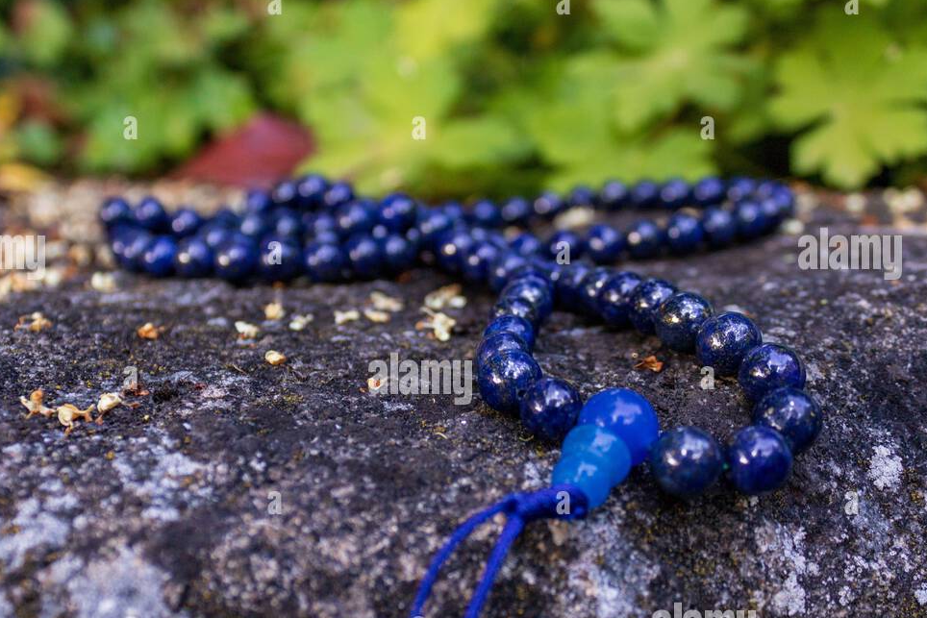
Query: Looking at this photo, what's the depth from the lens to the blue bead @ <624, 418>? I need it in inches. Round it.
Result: 8 inches
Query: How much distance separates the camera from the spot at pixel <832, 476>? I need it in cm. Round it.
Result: 20 centimeters
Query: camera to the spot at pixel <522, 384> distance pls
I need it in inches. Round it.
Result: 8 inches
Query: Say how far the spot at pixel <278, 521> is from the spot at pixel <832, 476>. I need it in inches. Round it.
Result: 3 inches
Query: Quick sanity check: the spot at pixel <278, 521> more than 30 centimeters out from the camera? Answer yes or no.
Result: no
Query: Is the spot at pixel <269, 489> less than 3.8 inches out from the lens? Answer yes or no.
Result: no
